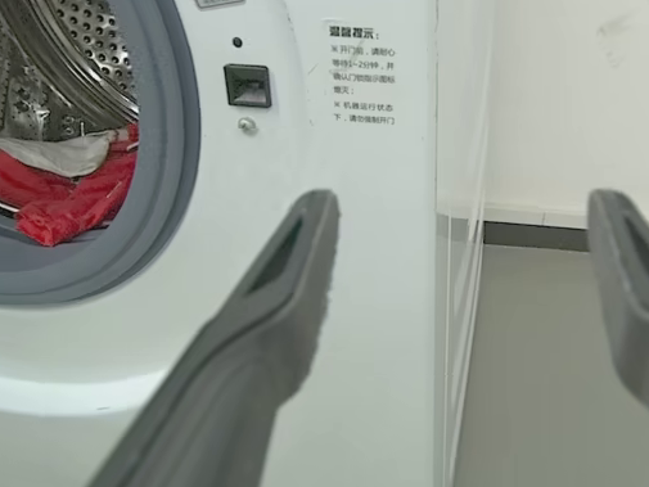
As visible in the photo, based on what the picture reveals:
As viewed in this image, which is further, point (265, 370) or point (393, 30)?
point (393, 30)

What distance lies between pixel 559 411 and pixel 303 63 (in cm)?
60.0

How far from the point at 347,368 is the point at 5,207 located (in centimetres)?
32.7

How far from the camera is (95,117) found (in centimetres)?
75.8

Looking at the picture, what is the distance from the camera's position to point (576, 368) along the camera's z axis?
2.593 ft

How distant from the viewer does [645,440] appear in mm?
689

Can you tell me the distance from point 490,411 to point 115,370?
0.44 m

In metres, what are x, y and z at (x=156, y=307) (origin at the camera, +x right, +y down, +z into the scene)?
(-0.106, 0.040, 0.449)

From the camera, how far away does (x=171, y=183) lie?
0.38 metres

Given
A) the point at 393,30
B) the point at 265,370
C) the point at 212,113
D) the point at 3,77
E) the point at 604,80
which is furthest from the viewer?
the point at 604,80

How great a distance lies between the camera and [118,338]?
1.556 ft

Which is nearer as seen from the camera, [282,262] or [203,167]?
[282,262]

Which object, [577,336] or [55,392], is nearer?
[55,392]

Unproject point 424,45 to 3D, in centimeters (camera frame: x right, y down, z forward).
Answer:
(4.3, -8.8, 27.4)

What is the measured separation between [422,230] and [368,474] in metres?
0.21

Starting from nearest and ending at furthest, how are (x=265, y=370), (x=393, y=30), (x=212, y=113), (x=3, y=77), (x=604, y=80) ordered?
(x=265, y=370), (x=393, y=30), (x=212, y=113), (x=3, y=77), (x=604, y=80)

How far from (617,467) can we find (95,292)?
1.801ft

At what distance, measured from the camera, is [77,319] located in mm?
476

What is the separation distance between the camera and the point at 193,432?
7.5 centimetres

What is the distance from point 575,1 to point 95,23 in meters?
0.60

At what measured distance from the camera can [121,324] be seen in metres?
0.47

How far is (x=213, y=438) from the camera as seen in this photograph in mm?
75

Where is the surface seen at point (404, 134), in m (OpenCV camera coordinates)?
(0.037, -0.052, 0.301)
